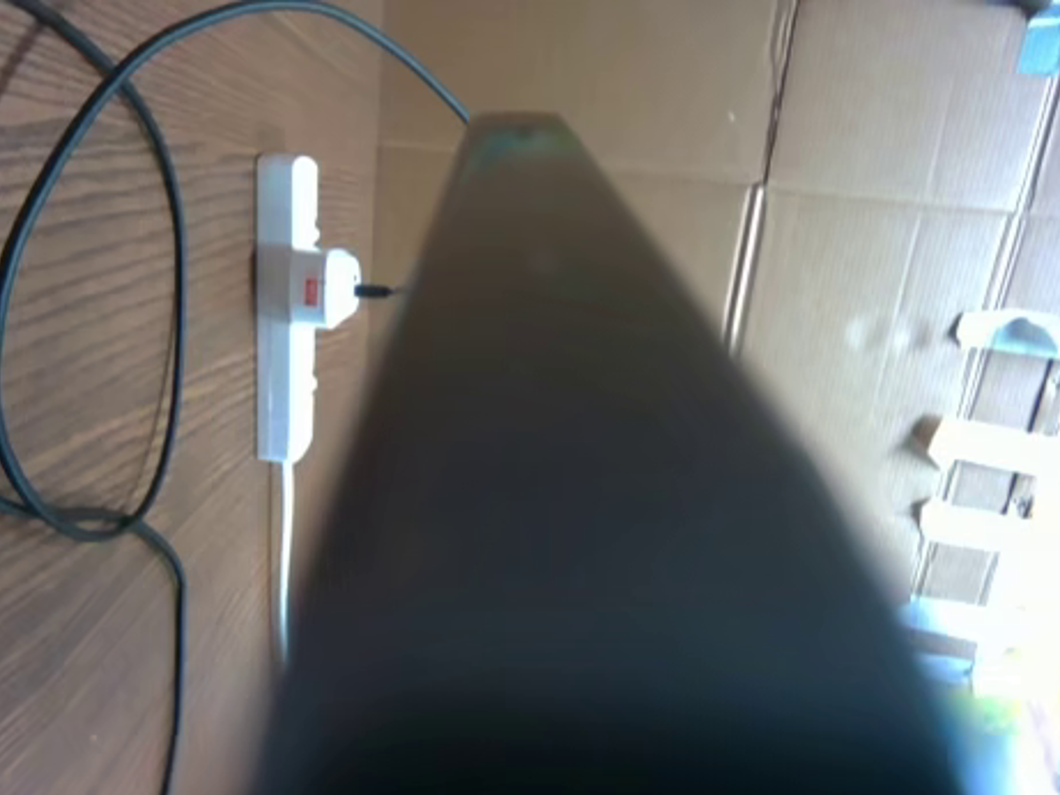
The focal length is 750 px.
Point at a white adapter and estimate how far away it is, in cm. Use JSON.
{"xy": [309, 276], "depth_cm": 47.2}
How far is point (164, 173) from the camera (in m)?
0.343
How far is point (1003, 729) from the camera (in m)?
1.081
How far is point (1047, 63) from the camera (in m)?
0.821
